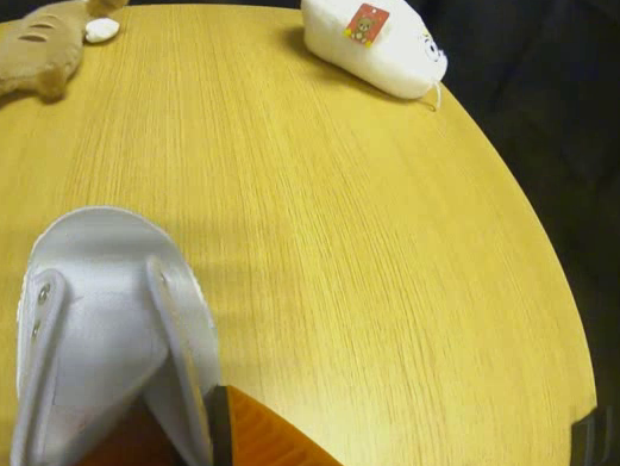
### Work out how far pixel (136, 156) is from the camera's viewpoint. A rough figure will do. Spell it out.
twenty-nine centimetres

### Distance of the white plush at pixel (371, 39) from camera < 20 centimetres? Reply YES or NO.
NO

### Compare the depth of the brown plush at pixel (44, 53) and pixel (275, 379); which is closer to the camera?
pixel (275, 379)

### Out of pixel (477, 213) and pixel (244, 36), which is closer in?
pixel (477, 213)

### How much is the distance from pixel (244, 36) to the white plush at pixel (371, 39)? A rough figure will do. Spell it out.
twenty-one centimetres

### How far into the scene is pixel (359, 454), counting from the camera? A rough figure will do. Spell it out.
twenty centimetres

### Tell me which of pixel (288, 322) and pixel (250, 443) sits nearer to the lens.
pixel (250, 443)

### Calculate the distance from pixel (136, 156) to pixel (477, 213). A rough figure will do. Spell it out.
thirty centimetres

